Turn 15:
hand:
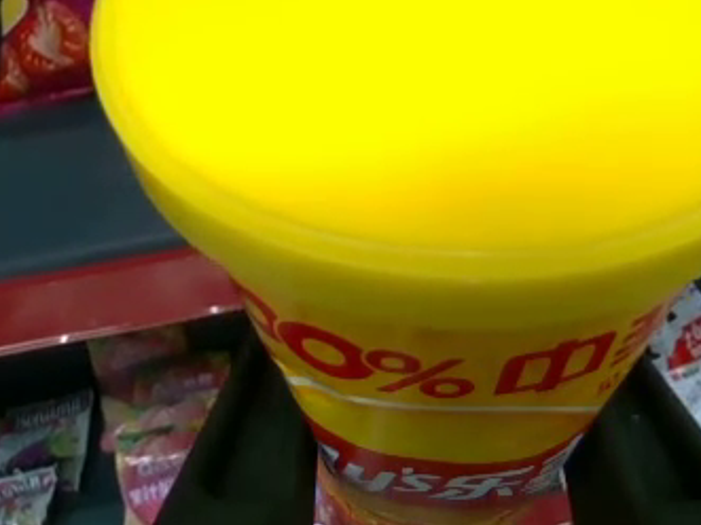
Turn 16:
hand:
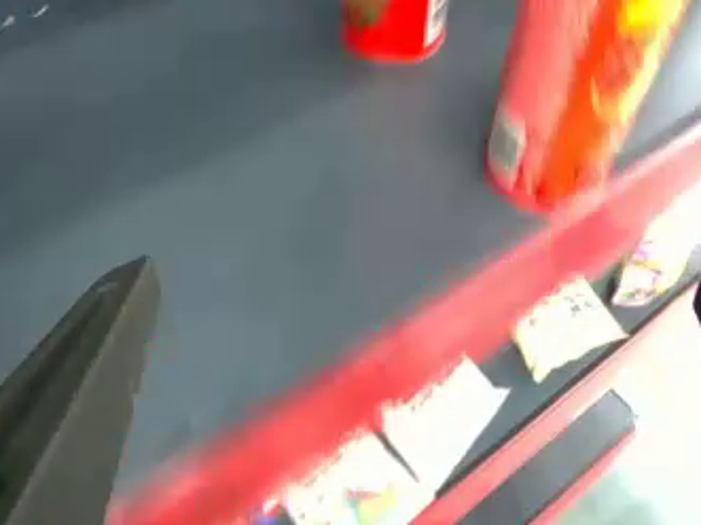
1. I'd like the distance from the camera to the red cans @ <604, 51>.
Roughly 29.6 centimetres from the viewpoint.
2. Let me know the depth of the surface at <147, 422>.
27.3 centimetres from the camera.
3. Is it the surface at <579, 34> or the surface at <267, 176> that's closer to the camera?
The surface at <579, 34>, by the look of it.
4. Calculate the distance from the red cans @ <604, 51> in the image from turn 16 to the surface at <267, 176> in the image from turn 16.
I'd say 17.1 centimetres.
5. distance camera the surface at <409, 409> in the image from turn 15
The camera is 6.6 centimetres from the surface at <409, 409> in the image from turn 15.
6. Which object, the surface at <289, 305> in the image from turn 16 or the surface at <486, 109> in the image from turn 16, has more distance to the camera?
The surface at <486, 109> in the image from turn 16 is the more distant one.
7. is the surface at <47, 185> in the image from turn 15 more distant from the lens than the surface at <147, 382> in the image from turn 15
No.
